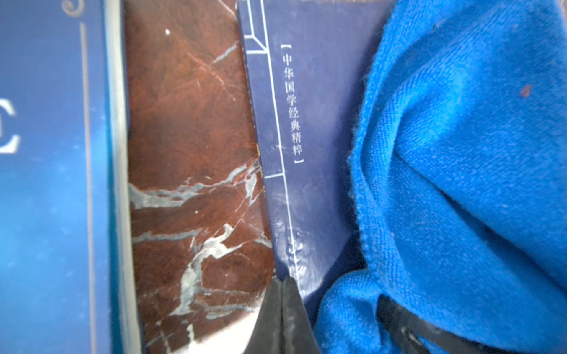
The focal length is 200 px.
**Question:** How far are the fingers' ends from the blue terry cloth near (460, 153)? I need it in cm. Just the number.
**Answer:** 9.9

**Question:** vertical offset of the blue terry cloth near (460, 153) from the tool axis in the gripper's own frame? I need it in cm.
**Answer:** up by 5.6

